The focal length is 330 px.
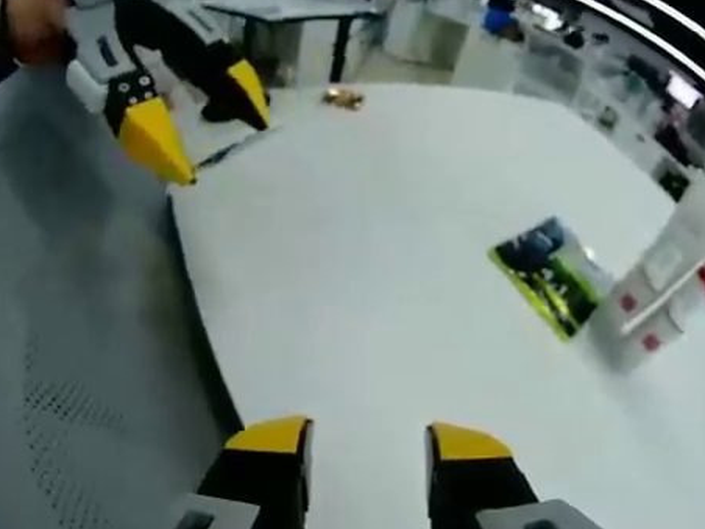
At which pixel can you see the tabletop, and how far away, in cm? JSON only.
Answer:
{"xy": [361, 287], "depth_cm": 25.1}

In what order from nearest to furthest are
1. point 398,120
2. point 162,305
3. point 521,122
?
point 162,305
point 398,120
point 521,122

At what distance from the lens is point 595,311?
0.264 m

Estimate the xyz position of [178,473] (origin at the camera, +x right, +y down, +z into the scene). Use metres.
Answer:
(-0.097, 0.114, 0.136)

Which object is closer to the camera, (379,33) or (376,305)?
(376,305)

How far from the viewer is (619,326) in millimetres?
226

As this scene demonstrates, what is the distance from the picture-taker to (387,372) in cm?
21.0

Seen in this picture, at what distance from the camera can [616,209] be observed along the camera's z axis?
444 mm

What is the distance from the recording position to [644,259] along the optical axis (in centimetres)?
21.1

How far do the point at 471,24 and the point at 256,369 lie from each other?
309.9 centimetres

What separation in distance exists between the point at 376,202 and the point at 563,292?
0.208 m

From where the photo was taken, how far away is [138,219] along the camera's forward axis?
242mm

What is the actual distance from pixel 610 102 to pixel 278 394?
106.17 inches

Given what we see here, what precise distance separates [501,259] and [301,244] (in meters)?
0.186

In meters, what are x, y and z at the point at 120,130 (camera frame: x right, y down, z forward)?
(-0.108, -0.063, 0.116)

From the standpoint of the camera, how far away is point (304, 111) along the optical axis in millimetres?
431

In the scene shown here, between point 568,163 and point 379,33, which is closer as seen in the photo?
point 568,163

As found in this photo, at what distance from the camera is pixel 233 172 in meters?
0.319
